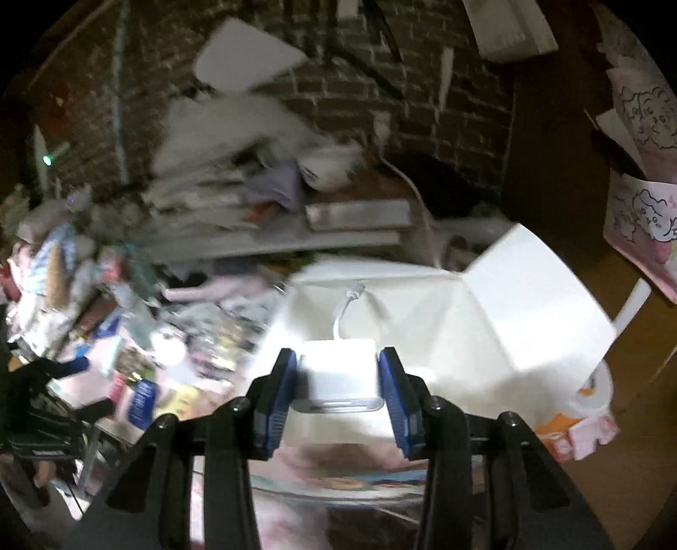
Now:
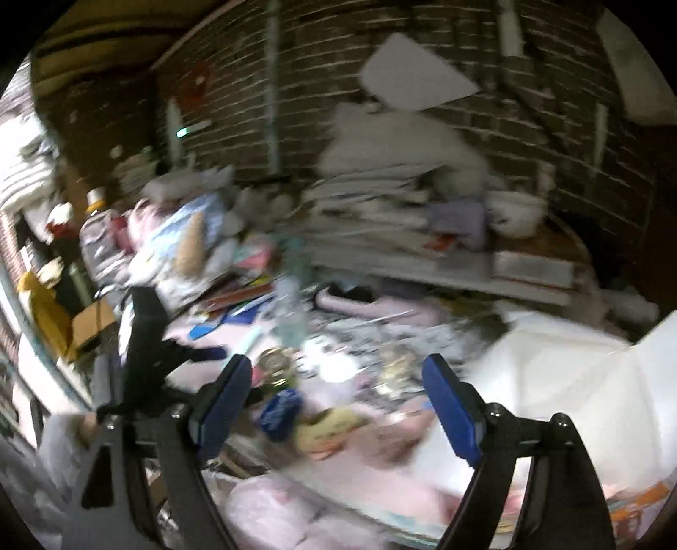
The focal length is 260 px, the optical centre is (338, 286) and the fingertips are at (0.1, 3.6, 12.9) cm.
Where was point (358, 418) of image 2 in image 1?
[199, 393]
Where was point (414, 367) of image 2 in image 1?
[249, 335]
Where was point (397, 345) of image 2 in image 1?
[233, 318]
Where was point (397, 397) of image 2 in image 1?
[234, 366]
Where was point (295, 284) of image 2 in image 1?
[128, 287]
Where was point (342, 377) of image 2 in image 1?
[175, 359]
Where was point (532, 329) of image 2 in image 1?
[320, 277]
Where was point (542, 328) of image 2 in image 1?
[333, 274]
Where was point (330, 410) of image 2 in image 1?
[175, 392]
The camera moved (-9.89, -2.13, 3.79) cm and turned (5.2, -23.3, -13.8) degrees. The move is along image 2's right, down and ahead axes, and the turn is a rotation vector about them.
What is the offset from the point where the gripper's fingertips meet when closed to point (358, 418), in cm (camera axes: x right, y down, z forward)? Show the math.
In image 1: (199, 393)
Lens distortion: too large to triangulate
Estimated depth ≈ 24.8 cm
Right of the camera ≈ 2.1 cm
Down from the camera ≈ 13.9 cm
From the fingertips = (right, down, depth) − fingertips = (2.1, 13.9, 24.8) − (0.1, 3.6, 12.9) = (2.0, 10.3, 11.9) cm
Would closing now pinch that exact spot? no
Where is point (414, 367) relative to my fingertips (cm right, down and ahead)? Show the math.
In image 1: (249, 335)
Lens distortion: too large to triangulate
Estimated depth ≈ 32.2 cm
Right of the camera ≈ 10.2 cm
Down from the camera ≈ 10.8 cm
From the fingertips = (right, down, depth) − fingertips = (10.2, 10.8, 32.2) − (0.1, 3.6, 12.9) = (10.1, 7.2, 19.3) cm
Would closing now pinch that exact spot? no
